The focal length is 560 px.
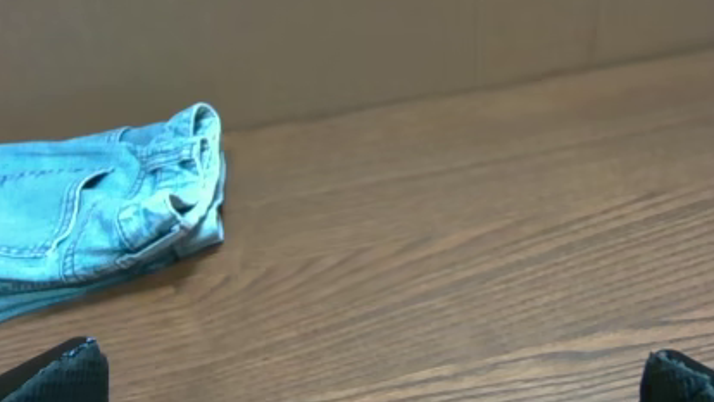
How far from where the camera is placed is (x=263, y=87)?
60.0 centimetres

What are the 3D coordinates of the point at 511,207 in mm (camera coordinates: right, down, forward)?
(120, 5, 430)

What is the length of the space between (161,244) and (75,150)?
0.20 m

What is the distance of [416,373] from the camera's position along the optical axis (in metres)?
0.31

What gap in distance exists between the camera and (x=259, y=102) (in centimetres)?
61.0

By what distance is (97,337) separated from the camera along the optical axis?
1.212ft

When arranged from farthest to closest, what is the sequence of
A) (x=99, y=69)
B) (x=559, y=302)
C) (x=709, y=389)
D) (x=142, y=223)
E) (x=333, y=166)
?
1. (x=99, y=69)
2. (x=333, y=166)
3. (x=142, y=223)
4. (x=559, y=302)
5. (x=709, y=389)

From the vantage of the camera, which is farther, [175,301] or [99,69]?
[99,69]

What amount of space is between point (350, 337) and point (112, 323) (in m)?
0.16

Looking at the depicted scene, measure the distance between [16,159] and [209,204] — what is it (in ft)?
0.71

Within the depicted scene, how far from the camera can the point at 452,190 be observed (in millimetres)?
461

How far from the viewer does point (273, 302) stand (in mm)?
374

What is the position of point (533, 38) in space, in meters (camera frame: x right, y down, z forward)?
(0.199, -0.182, 0.612)

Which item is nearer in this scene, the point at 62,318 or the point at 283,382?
the point at 283,382

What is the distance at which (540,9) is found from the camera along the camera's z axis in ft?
1.95

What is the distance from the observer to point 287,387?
0.32 m

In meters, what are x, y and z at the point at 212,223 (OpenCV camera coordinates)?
(-0.106, 0.016, 0.420)

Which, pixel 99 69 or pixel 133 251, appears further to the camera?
pixel 99 69

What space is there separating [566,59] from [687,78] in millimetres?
130

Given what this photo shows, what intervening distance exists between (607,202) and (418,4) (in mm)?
285

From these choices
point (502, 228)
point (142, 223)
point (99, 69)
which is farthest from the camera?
point (99, 69)

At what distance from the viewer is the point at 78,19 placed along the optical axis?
1.760 feet

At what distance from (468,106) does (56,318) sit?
429 millimetres
